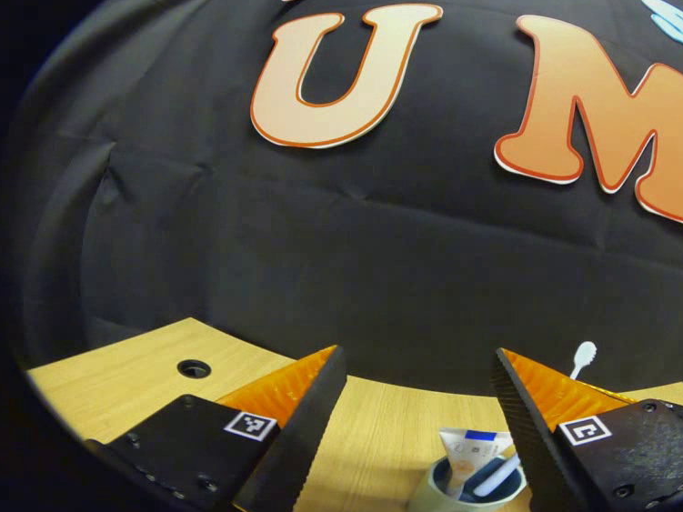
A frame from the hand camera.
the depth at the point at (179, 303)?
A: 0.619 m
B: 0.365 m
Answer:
A
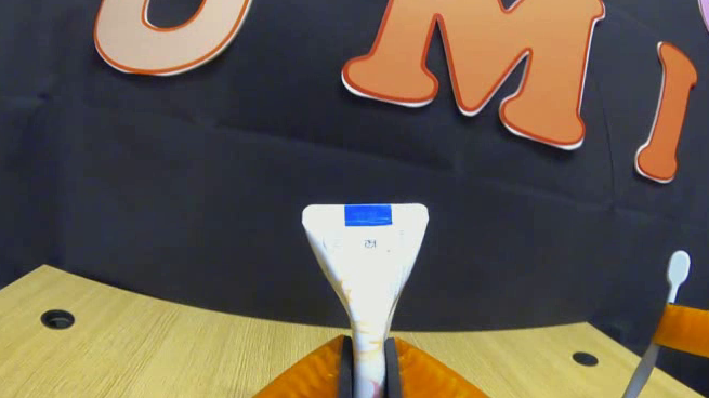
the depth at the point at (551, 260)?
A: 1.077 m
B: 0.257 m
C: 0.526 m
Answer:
C
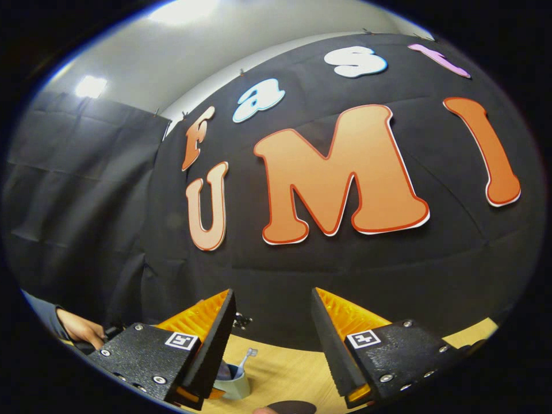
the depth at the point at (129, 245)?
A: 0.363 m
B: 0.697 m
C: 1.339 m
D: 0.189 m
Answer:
B
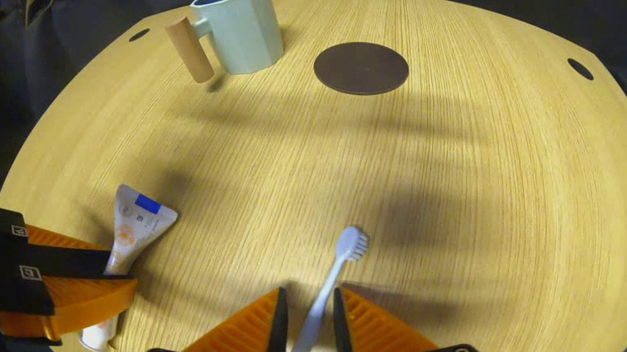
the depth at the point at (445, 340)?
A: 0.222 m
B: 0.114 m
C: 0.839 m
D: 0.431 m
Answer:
B
